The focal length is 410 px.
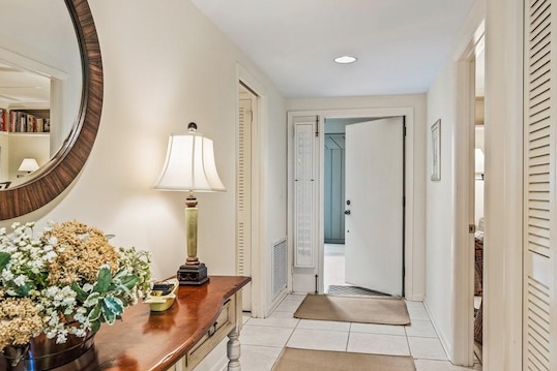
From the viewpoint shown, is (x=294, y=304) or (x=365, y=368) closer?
(x=365, y=368)

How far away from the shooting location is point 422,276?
447 cm

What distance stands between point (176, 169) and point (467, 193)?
1.96 metres

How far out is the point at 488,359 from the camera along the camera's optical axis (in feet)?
6.45

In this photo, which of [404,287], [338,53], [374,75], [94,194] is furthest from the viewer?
[404,287]

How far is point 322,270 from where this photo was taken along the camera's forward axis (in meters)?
4.80

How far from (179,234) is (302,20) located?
1.51m

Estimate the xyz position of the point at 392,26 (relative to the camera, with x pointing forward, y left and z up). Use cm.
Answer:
(264, -74, 103)

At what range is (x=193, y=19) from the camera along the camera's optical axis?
7.83 feet

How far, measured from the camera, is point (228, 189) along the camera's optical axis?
2.91m

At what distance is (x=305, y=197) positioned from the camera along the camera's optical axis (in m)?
4.77

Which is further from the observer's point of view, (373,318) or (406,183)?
(406,183)

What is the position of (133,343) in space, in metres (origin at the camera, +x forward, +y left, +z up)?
(1.13, 0.40, -0.44)

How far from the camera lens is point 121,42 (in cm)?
175

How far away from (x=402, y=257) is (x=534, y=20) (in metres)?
3.46

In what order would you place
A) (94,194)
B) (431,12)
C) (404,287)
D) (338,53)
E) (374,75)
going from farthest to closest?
(404,287) → (374,75) → (338,53) → (431,12) → (94,194)

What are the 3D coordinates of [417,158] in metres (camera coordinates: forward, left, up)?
(4.50, -1.55, 0.30)

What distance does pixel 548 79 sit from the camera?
1.37 m

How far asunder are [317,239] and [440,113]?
201cm

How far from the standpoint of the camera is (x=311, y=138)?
15.6 feet

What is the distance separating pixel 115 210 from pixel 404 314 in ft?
10.4

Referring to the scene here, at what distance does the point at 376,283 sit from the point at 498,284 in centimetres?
304

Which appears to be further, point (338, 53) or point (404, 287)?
point (404, 287)
